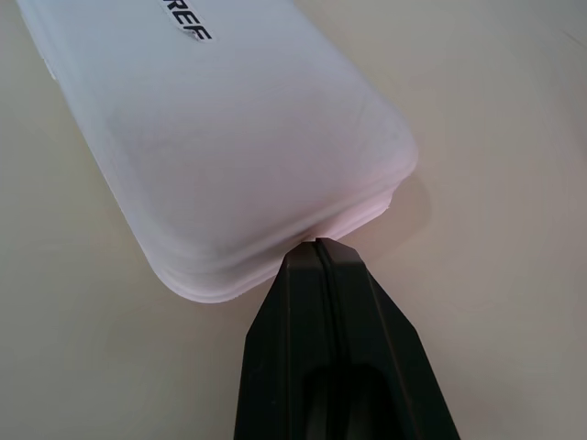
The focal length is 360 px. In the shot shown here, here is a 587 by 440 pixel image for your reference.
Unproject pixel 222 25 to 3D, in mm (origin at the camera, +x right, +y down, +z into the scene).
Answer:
(-20, -59, 109)

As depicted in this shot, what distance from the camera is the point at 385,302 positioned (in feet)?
0.222

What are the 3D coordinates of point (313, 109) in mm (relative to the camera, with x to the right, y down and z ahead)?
(7, -30, 98)

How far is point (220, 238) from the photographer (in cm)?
7.7

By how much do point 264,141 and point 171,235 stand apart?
0.033 metres

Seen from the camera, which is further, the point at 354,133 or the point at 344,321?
the point at 354,133

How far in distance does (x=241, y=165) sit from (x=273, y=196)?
0.011 m

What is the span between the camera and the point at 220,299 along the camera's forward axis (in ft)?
0.295

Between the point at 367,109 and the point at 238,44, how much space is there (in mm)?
42

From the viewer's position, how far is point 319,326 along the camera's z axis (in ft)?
0.197

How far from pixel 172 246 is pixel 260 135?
3.5 cm

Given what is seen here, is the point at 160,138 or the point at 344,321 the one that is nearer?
the point at 344,321

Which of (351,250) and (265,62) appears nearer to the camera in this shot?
(351,250)

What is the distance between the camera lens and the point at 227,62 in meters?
0.102

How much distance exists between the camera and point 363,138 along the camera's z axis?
95mm

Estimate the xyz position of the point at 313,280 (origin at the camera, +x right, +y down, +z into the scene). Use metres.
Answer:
(0.005, 0.012, 0.069)

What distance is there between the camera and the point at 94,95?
0.091 metres

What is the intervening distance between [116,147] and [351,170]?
0.184 feet

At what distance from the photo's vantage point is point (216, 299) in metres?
0.090

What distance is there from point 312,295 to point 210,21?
91 millimetres

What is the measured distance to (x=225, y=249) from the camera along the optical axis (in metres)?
0.077
